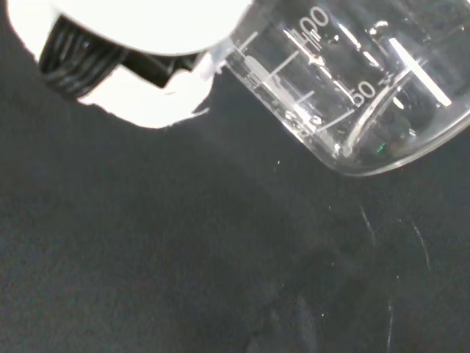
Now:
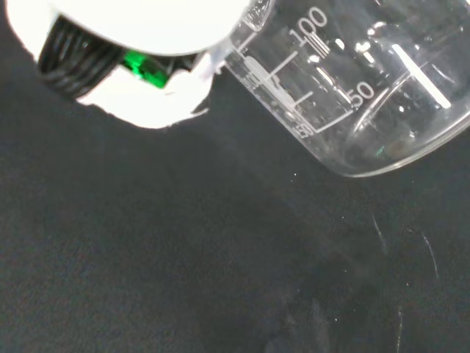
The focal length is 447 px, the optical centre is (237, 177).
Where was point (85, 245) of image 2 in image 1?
[54, 240]
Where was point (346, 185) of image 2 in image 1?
[333, 174]
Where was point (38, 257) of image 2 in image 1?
[4, 253]
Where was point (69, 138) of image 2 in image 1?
[36, 126]
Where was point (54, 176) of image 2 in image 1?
[20, 167]
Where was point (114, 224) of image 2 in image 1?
[86, 218]
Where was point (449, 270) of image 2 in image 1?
[441, 261]
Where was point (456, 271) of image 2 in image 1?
[448, 262]
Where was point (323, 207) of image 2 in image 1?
[308, 197]
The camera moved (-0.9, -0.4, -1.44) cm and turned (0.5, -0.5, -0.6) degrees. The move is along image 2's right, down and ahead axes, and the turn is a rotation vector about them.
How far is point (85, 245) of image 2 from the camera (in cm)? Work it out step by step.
Same point in image 1: (54, 240)
Lens distortion: small
Corrected for the turn = (54, 240) rotated by (-0.5, 0.5, 0.6) degrees = (58, 242)
Disparity in x = 58 - 85 = -27 px
Pixels from centre = 58 - 237 = -179 px
Depth = (focal length * move right - pixels from centre * move ahead) / disparity = (447 * (-0.9) - (-179) * (-1.44)) / (-27) = (-402.3 - 257.76) / (-27) = -660.06 / (-27) = 24.4 cm
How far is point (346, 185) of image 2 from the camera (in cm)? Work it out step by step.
Same point in image 1: (333, 174)
Lens distortion: small
Corrected for the turn = (333, 174) rotated by (-0.5, 0.5, 0.6) degrees = (337, 179)
Disparity in x = 337 - 346 = -9 px, too small to triangulate
Depth: about 28.5 cm
